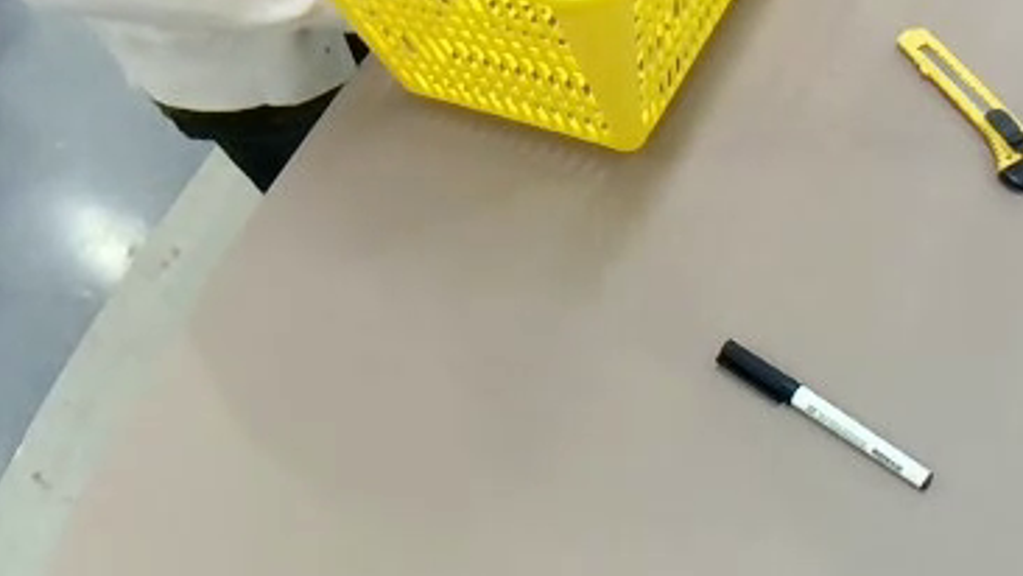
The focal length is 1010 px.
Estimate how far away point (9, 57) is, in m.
2.248
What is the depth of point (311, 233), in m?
0.653
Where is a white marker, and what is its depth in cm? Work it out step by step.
Pixel: (739, 359)
Opposite edges: (721, 349), (929, 481)
Size in pixels = sqrt((929 - 721)**2 + (481 - 349)**2) = 246 px
Real size ~ 13.5 cm
Depth = focal length * real size / size in pixels = 1010 * 13.5 / 246 = 55.4 cm
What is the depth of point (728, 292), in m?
0.588
